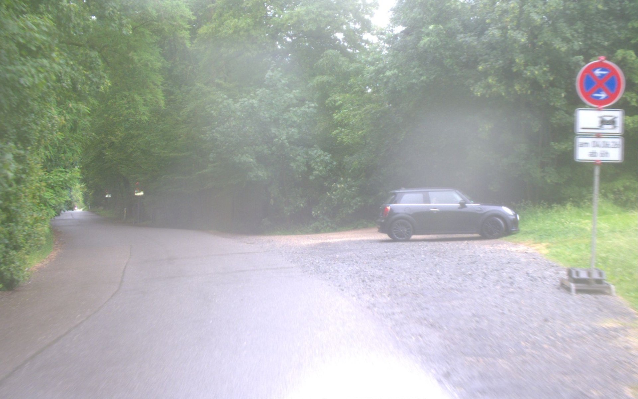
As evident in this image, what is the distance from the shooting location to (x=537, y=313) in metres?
13.0

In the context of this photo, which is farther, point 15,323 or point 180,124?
point 180,124

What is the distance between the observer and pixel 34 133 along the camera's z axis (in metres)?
19.6

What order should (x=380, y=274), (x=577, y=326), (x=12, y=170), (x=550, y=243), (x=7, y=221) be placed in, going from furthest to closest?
(x=550, y=243) → (x=380, y=274) → (x=7, y=221) → (x=12, y=170) → (x=577, y=326)

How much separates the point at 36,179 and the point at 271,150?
22.7 meters

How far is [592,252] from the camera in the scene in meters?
22.5

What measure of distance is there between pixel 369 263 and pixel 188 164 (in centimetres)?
3460

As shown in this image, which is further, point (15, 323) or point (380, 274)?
point (380, 274)

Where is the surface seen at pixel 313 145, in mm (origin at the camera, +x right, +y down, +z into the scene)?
(-139, -1943, 44614)

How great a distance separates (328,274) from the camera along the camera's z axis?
67.6 ft

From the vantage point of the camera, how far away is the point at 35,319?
15.0 m

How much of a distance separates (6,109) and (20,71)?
11.9ft

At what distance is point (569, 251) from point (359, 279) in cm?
620

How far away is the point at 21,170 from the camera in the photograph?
16.9m

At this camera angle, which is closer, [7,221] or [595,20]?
[7,221]

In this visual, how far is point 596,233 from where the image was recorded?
2597 cm

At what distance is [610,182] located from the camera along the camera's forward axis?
123 ft

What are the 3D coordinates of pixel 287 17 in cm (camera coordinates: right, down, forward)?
(-116, -711, 4581)

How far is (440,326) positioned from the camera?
12.1m

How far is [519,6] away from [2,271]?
772 inches

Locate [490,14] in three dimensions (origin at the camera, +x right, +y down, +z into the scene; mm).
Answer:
(5510, -5685, 36084)

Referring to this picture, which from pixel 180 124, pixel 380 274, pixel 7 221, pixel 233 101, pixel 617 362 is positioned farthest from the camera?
pixel 180 124

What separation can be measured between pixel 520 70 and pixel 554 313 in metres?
28.2
